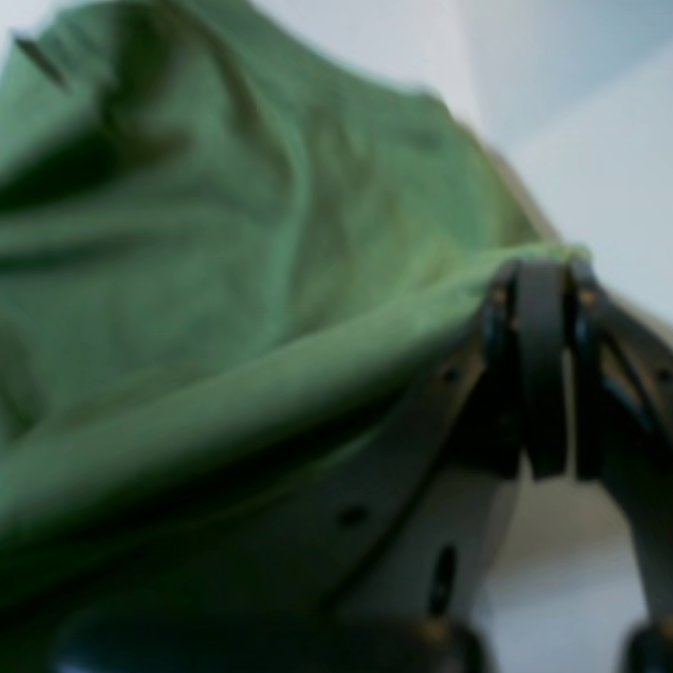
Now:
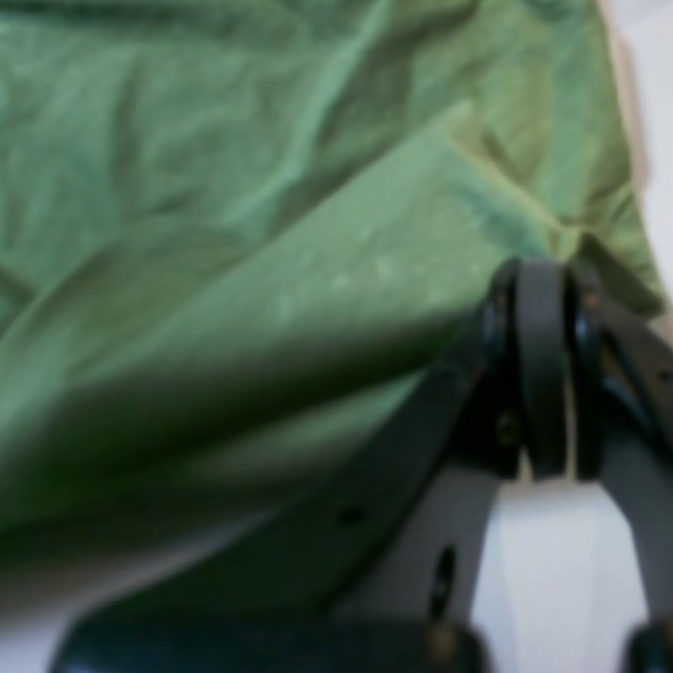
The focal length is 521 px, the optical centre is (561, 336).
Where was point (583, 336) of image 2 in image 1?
on the gripper
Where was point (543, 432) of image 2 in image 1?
on the gripper
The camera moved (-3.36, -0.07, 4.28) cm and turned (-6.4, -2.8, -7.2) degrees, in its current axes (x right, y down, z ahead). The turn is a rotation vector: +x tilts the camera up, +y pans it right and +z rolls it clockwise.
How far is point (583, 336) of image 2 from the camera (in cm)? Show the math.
Same point in image 1: it moves with the camera, so can't triangulate
Depth ≈ 9.5 cm
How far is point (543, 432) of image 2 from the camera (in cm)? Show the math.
Same point in image 1: it moves with the camera, so can't triangulate
Depth ≈ 9.7 cm
